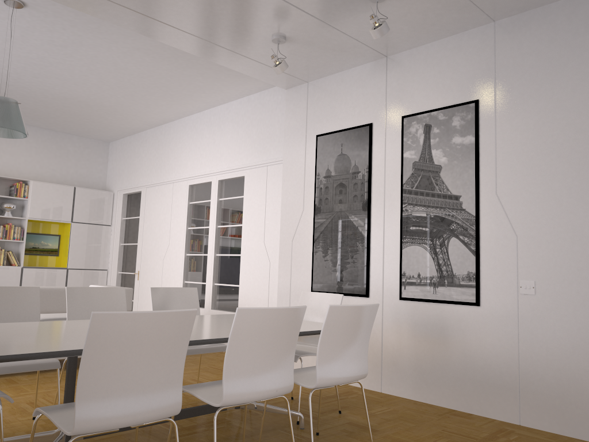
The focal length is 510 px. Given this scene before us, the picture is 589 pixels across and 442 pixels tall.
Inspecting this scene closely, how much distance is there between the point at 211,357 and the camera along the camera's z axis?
6.41 metres

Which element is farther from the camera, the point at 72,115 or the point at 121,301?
the point at 72,115

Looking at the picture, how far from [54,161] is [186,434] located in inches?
291

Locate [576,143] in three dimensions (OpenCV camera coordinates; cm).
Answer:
(213, -50, 386)

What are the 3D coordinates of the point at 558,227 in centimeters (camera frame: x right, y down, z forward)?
(201, 13, 388)

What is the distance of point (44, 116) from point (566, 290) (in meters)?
8.04

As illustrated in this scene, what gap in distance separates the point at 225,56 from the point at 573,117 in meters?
3.34

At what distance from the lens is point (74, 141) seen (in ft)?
31.6

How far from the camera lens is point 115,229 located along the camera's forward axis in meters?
9.48

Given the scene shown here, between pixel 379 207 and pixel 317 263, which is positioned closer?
pixel 379 207

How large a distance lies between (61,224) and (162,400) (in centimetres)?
803

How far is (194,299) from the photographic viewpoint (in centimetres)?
460

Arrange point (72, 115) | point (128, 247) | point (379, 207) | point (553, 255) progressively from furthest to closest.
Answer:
point (128, 247) > point (72, 115) > point (379, 207) > point (553, 255)

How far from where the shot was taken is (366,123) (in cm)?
532

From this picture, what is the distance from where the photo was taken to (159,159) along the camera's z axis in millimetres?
8650

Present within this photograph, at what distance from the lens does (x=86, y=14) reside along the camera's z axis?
195 inches

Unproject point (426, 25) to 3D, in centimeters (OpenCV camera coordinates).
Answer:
(118, -164, 454)

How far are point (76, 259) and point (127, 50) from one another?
4779 mm

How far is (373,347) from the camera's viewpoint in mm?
4951

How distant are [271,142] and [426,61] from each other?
7.89ft

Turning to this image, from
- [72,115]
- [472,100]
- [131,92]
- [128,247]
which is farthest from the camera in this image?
[128,247]

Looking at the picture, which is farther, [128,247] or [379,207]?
[128,247]

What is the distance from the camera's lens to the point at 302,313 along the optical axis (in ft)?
8.97
